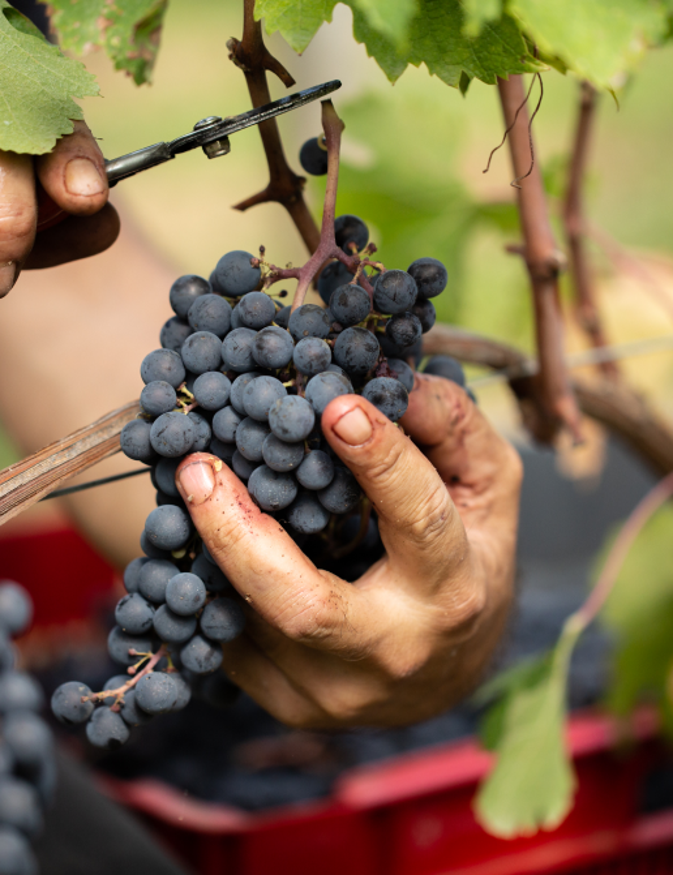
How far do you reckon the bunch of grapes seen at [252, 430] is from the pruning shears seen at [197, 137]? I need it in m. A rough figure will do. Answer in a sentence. The direct distance between the bunch of grapes seen at [252, 430] and the pruning shears seen at [197, 137] works out to 0.10 m.
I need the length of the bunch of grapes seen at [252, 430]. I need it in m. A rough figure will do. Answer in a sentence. The actual length of the bunch of grapes seen at [252, 430] is close to 0.19 m.
